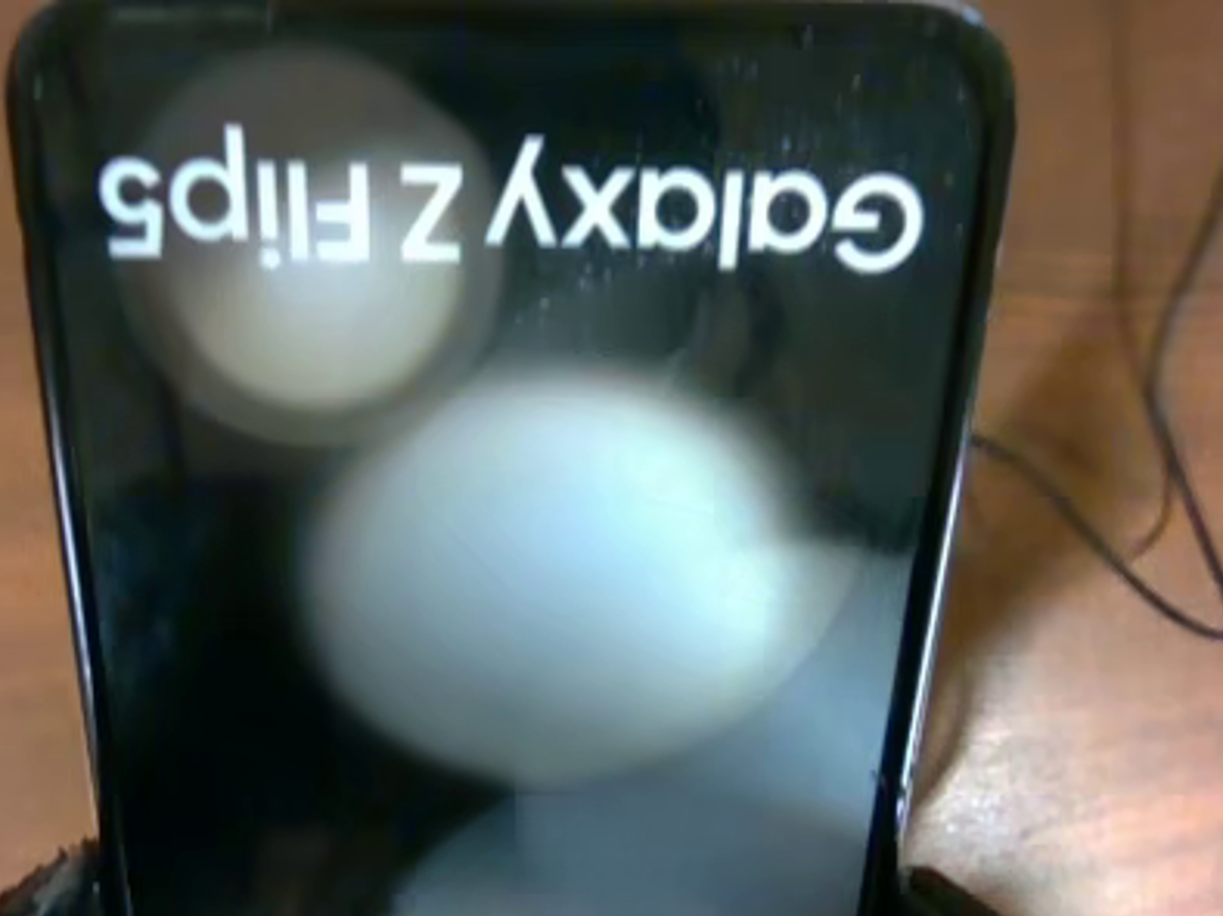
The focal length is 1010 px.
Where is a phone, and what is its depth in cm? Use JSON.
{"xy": [510, 277], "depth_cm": 7.3}
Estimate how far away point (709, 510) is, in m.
0.079
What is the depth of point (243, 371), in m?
0.076
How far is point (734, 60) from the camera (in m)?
0.068
